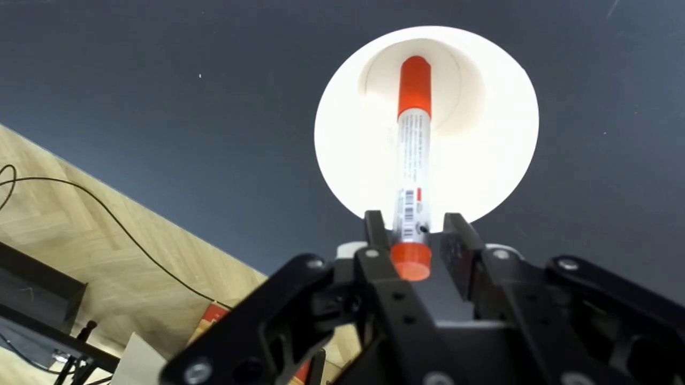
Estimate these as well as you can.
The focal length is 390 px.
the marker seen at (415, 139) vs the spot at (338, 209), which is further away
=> The spot at (338, 209), I'd say.
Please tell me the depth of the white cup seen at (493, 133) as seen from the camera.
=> 18.1 centimetres, roughly.
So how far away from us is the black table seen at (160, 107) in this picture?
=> It's roughly 28.6 centimetres from the lens.
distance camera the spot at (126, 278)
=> I'd say 143.8 centimetres.
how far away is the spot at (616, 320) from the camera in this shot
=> Around 10.5 centimetres.
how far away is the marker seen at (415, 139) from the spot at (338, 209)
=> ~12.8 centimetres
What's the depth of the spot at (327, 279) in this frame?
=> I'd estimate 11.7 centimetres.
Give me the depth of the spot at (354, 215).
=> It's about 30.9 centimetres away.
